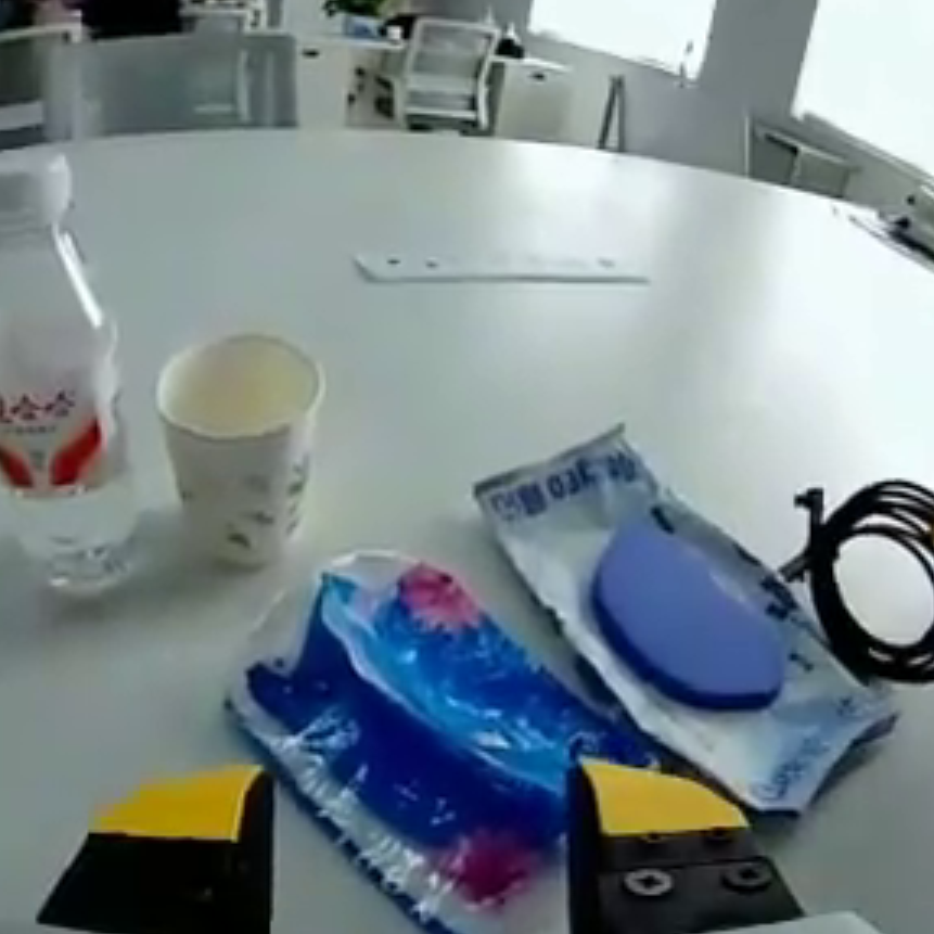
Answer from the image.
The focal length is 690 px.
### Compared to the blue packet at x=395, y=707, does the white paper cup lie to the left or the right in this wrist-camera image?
left

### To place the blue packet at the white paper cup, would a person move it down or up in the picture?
up

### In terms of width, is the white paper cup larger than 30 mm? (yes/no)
yes

